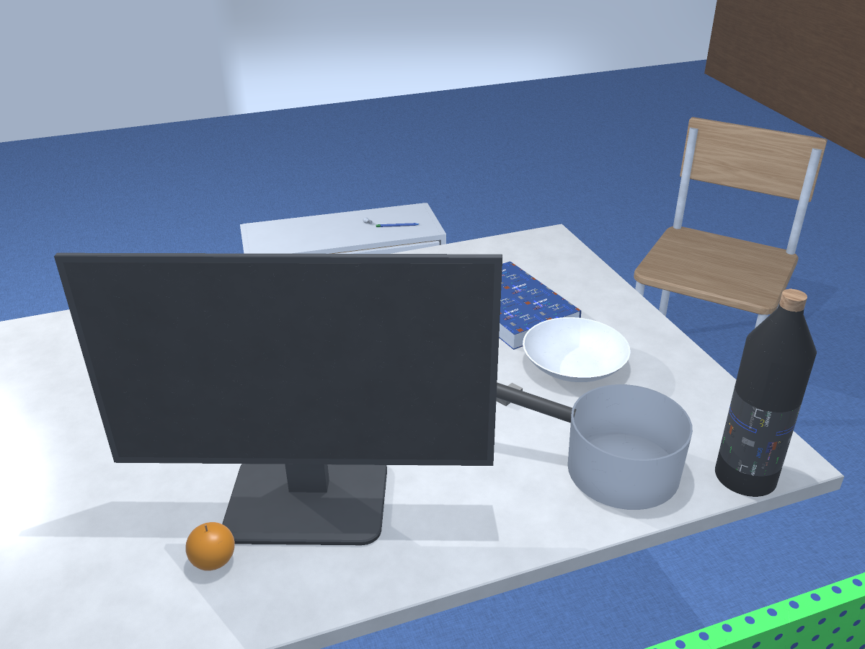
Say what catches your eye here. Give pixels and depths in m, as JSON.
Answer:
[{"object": "monitor", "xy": [293, 373], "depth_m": 1.051}, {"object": "bottle", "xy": [767, 399], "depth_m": 1.087}]

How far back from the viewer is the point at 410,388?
3.476 ft

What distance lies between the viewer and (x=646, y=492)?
3.738 feet

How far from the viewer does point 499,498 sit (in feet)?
3.867

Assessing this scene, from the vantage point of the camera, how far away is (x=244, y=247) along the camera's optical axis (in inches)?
101.27

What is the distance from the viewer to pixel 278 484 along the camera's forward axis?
46.89 inches

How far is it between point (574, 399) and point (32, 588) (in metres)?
0.842

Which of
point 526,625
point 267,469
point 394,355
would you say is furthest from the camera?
point 526,625

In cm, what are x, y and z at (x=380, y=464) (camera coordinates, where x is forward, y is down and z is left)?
(113.3, 19.2, 7.2)

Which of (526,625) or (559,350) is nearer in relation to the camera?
(559,350)

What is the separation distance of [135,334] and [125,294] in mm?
58

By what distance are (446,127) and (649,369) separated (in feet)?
12.804

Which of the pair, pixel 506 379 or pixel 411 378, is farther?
pixel 506 379

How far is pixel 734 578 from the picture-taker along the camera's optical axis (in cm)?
217.0

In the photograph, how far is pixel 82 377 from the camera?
143.1cm

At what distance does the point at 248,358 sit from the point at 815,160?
2131mm

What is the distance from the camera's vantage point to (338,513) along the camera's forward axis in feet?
3.748

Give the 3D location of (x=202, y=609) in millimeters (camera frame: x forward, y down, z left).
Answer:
(1022, 355, 287)
